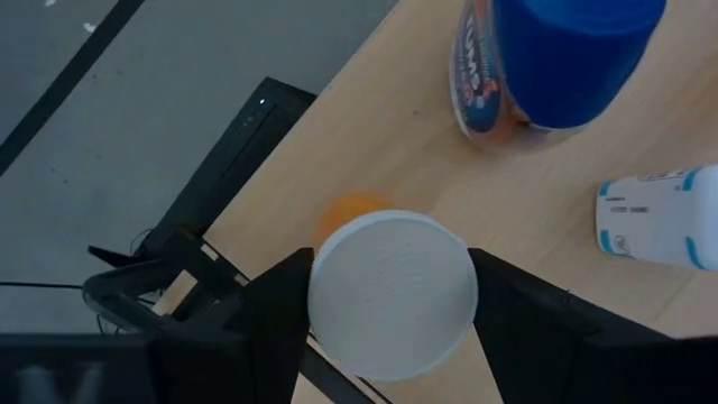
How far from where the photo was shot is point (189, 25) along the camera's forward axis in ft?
3.864

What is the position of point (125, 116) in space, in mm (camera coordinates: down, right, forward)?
(-294, -777, 1184)

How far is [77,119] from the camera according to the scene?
1.191m

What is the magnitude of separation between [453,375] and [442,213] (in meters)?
0.078

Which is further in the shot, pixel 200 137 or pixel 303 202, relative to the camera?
pixel 200 137

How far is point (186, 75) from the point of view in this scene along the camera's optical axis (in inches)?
46.25

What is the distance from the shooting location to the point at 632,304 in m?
0.172

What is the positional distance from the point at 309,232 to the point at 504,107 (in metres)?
0.104

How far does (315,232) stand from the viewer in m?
0.178

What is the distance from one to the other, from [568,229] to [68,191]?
4.834ft

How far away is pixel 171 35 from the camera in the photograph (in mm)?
1181

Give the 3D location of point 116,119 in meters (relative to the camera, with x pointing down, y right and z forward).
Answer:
(-0.284, -0.808, 1.185)

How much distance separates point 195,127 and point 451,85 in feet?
3.854

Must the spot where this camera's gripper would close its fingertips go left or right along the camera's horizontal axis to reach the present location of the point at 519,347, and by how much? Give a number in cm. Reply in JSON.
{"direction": "right", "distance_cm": 2.4}

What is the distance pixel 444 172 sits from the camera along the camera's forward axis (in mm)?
177

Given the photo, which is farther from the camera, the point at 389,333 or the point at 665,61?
the point at 665,61

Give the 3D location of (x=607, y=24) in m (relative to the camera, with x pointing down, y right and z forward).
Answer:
(-0.044, 0.059, 0.087)

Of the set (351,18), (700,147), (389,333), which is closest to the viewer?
(389,333)

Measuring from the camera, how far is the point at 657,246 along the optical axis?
0.448 ft

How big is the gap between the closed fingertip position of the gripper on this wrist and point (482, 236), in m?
0.083

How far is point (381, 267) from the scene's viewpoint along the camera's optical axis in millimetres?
92

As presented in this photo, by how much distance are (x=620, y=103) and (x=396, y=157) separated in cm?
11.2

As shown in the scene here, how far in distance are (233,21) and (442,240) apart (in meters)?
1.309

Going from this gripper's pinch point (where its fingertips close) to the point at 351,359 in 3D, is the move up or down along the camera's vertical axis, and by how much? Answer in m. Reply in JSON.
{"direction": "down", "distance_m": 0.021}

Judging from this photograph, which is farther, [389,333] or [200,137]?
[200,137]

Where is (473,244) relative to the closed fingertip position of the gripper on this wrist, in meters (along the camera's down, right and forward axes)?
(0.000, 0.044, 0.067)

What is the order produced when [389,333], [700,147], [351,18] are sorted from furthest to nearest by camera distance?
[351,18] > [700,147] > [389,333]
